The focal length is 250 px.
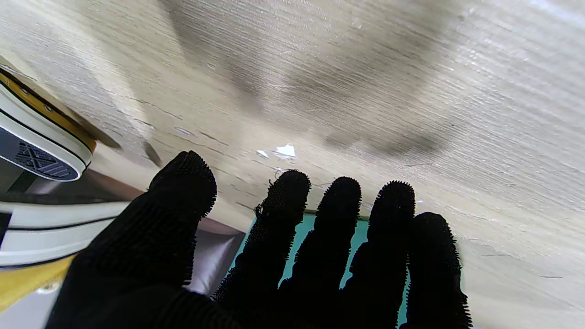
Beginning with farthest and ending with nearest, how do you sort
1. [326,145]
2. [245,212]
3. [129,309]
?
1. [245,212]
2. [326,145]
3. [129,309]

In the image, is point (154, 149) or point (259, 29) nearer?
point (259, 29)

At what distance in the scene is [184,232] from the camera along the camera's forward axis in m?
0.07

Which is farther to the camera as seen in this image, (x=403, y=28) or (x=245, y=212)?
(x=245, y=212)

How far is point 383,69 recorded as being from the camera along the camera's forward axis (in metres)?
0.09

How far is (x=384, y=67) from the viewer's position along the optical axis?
0.09 meters

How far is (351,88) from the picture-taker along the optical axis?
10.6 cm

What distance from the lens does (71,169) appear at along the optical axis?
29.3cm

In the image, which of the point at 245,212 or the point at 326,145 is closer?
the point at 326,145

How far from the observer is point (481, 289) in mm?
299

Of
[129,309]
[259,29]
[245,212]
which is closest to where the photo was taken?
[129,309]

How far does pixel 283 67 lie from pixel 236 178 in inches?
6.75

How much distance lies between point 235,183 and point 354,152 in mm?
165

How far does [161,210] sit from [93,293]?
24 millimetres

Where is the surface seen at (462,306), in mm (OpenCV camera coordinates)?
(64, 48, 90)

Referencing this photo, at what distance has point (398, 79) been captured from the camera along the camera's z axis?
9.5cm

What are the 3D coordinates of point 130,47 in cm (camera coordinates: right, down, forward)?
(-8.6, -7.0, 13.6)

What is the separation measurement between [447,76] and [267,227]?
8.9cm

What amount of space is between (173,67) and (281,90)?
0.210ft

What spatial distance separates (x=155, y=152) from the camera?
29.0cm

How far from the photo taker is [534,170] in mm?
109

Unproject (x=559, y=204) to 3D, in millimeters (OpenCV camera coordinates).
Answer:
(137, 15, 123)

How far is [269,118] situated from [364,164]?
0.07 meters
